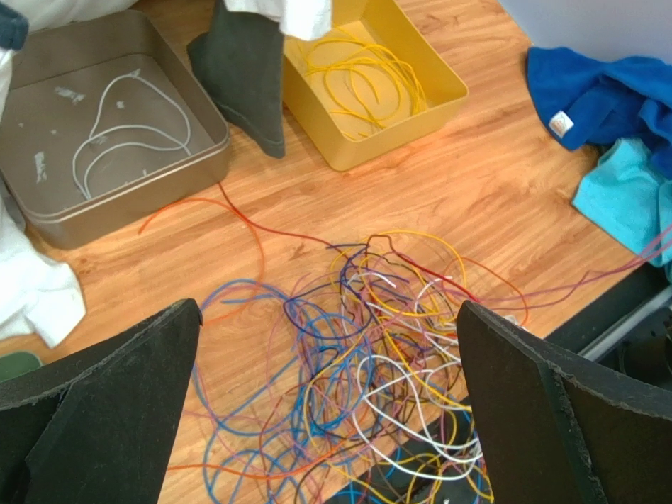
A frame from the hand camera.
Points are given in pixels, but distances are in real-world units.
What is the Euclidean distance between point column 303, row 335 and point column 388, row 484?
5.8 inches

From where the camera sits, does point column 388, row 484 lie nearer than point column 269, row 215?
yes

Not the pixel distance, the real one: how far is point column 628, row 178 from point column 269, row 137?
18.3 inches

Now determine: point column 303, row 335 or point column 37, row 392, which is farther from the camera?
point column 303, row 335

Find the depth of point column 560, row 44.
28.8 inches

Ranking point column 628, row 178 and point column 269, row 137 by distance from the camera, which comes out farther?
point column 628, row 178

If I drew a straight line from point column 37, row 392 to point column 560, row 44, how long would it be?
33.4 inches

